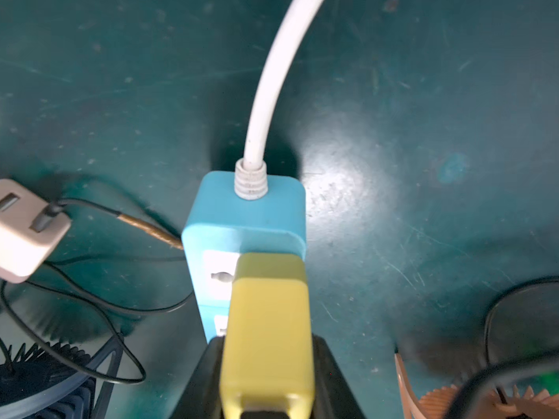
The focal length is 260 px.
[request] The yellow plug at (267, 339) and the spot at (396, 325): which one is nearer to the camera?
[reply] The yellow plug at (267, 339)
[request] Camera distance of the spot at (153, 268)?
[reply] ~18cm
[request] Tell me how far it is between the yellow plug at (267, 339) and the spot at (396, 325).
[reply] ~16cm
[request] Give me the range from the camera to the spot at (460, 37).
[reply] ~10cm
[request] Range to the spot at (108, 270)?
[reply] ~18cm
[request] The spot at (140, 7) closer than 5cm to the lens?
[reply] No
